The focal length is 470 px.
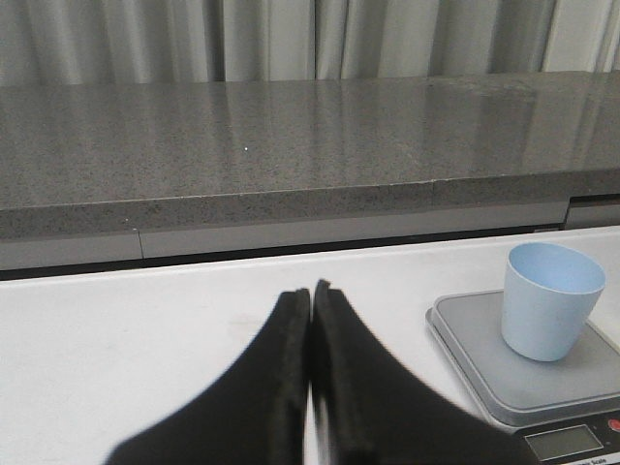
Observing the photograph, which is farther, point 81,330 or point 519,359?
point 81,330

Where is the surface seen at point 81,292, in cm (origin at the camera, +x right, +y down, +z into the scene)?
(-26.4, 9.3, 55.1)

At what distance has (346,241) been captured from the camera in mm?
641

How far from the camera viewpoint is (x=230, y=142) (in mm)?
728

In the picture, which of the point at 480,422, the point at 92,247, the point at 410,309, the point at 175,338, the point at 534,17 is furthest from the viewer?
the point at 534,17

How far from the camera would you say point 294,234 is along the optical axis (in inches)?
24.39

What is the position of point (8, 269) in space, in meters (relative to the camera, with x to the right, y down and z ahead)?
(-0.362, 0.070, 0.574)

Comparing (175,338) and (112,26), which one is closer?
(175,338)

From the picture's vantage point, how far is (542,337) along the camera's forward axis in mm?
392

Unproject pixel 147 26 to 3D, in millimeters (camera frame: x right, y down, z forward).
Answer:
(-354, -400, 1038)

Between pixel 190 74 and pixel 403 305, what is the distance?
32.03 inches

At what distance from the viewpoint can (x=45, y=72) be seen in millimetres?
1063

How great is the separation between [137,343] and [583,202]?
2.022 ft

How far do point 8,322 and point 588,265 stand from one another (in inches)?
22.19

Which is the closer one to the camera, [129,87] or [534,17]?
[129,87]

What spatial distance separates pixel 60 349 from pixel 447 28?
110.7 centimetres

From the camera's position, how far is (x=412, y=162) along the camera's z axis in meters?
0.662

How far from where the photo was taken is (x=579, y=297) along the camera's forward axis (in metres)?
0.362

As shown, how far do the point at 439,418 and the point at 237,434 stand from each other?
1.08 inches

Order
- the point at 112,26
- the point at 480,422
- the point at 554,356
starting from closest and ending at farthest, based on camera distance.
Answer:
1. the point at 480,422
2. the point at 554,356
3. the point at 112,26

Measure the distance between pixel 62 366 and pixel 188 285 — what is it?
0.508 ft

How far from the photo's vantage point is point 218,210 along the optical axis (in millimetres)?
573

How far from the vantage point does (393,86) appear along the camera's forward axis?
1.075m
